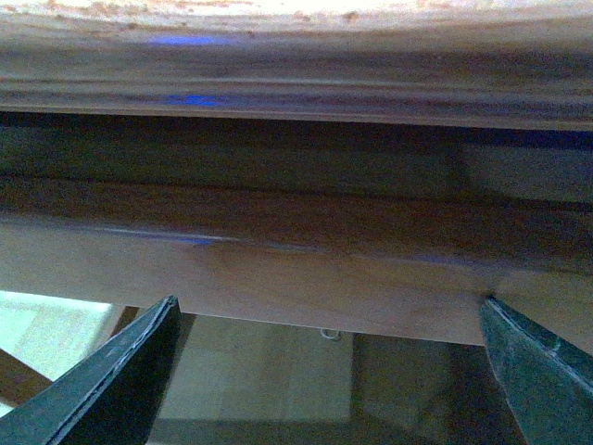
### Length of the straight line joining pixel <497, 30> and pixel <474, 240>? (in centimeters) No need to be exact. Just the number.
6

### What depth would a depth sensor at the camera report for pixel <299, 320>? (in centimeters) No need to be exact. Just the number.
12

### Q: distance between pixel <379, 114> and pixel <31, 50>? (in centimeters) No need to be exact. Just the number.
6

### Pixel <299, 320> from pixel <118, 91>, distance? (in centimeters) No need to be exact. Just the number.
9

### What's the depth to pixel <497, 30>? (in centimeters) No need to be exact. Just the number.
5

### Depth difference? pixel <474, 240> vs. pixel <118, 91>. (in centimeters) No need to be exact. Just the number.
3

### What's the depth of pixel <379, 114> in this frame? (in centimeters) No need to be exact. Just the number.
7

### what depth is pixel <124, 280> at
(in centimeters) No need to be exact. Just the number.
12

